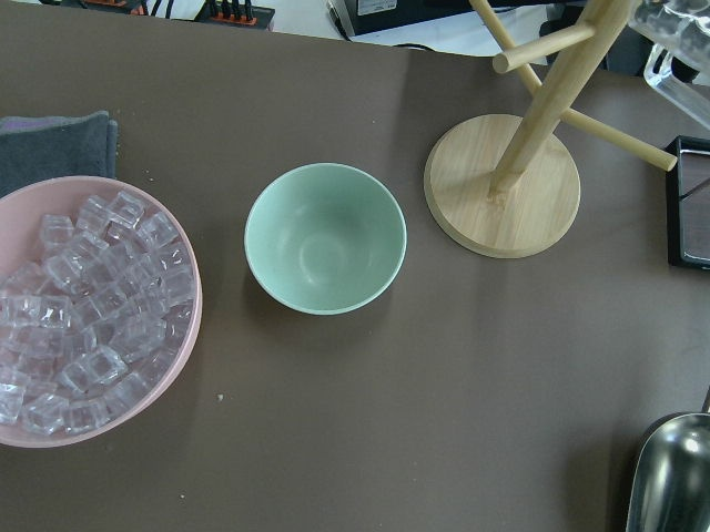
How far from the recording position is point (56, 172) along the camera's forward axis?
1.618 feet

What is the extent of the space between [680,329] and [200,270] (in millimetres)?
442

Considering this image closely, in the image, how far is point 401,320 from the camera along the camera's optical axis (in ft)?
1.519

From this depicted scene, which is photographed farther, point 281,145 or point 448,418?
point 281,145

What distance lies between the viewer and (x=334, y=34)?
26.71 inches

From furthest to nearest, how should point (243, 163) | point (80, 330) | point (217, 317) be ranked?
1. point (243, 163)
2. point (217, 317)
3. point (80, 330)

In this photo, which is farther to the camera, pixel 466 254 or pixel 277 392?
pixel 466 254

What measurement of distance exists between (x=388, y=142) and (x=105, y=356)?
1.054 ft

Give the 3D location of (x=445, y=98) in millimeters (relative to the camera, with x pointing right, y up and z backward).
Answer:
(93, 173, -533)

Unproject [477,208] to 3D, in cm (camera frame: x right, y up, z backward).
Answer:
(11.4, 5.2, -48.3)

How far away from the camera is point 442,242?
486 millimetres

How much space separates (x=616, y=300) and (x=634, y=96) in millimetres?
225

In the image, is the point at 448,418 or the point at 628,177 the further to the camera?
the point at 628,177

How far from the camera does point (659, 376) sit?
451 millimetres

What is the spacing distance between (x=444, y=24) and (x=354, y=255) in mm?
402

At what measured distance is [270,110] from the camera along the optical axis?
1.727ft

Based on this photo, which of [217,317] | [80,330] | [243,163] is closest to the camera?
[80,330]

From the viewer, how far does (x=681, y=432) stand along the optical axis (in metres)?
0.402

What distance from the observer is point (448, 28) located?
68.5 centimetres

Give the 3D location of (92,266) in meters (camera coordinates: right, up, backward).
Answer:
(-0.215, -0.002, -0.418)

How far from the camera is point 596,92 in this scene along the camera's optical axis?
0.537 metres

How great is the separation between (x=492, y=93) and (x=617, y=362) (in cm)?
29.2

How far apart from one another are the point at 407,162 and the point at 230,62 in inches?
8.59
